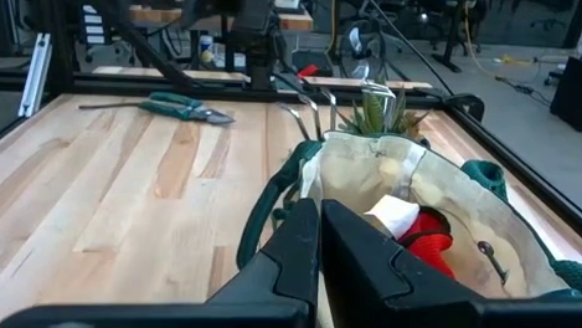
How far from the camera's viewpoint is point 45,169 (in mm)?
498

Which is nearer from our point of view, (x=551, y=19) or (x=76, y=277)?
(x=76, y=277)

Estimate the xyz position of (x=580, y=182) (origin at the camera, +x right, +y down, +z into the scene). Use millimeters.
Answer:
(1944, 120, 2695)

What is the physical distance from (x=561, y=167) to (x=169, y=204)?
10.476 feet

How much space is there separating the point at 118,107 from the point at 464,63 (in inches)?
201.17

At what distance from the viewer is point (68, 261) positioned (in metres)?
0.364

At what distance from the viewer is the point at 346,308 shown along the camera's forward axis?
0.081 meters

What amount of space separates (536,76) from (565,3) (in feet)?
2.693

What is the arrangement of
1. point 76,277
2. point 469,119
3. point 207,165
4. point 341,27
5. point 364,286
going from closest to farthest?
point 364,286 < point 76,277 < point 207,165 < point 469,119 < point 341,27

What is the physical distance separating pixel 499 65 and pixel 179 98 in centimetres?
510.4

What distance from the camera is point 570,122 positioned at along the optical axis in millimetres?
3562

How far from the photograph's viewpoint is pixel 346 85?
0.842 meters

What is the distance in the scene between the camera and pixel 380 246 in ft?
0.252

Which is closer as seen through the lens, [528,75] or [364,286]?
[364,286]

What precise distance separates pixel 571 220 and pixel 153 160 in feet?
1.720

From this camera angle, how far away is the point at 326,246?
0.303 ft

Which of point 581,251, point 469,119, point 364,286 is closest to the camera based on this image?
point 364,286

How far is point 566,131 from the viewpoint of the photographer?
3.488 metres

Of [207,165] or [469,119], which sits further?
[469,119]

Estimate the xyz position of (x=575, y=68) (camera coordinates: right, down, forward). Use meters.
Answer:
(2.490, -0.832, 3.487)

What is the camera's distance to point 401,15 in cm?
431.0

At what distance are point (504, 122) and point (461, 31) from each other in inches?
62.96

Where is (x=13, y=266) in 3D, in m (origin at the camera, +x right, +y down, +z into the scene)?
(-0.246, 0.091, 0.354)
